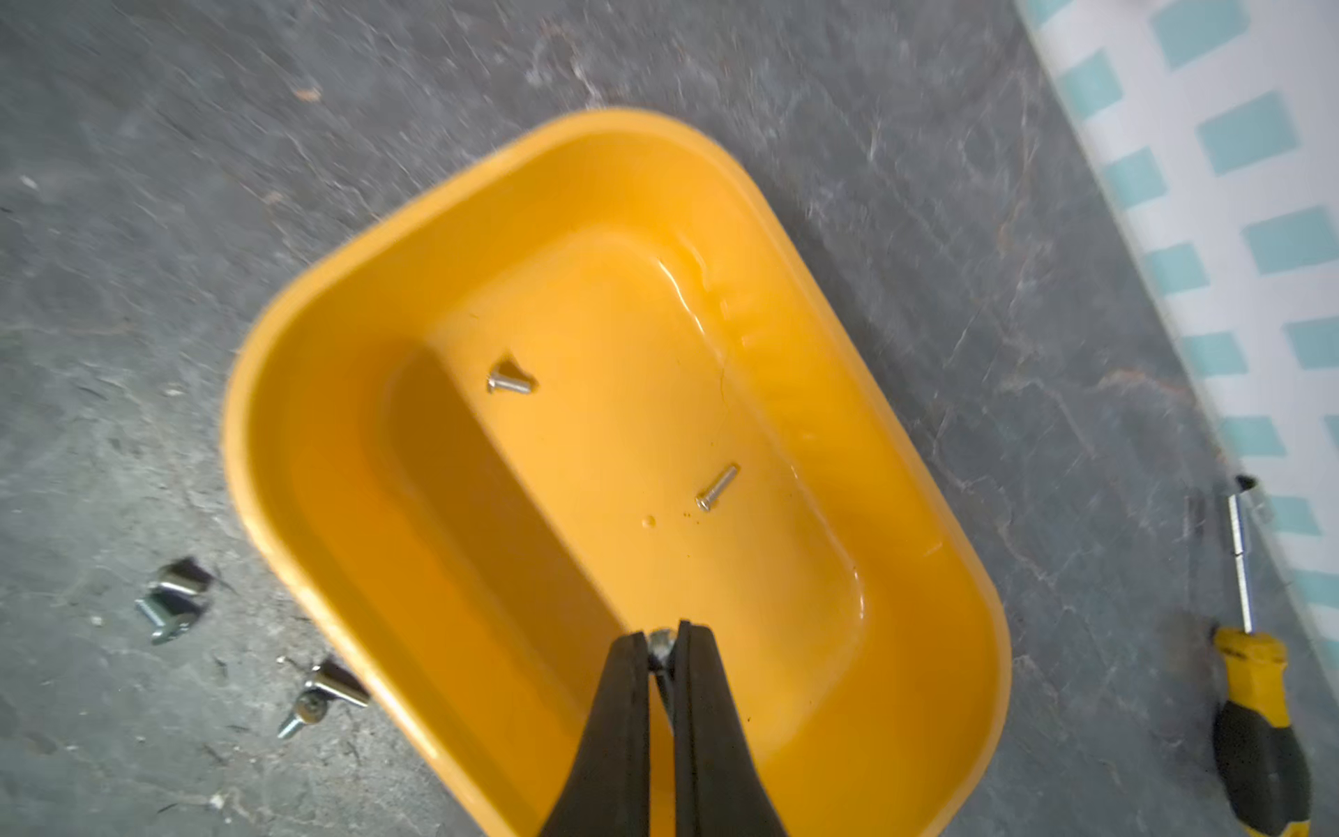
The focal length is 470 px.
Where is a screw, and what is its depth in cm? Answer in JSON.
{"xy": [708, 495], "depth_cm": 20.7}
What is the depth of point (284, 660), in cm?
17.3
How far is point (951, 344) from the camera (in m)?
0.247
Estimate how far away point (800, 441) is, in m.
0.209
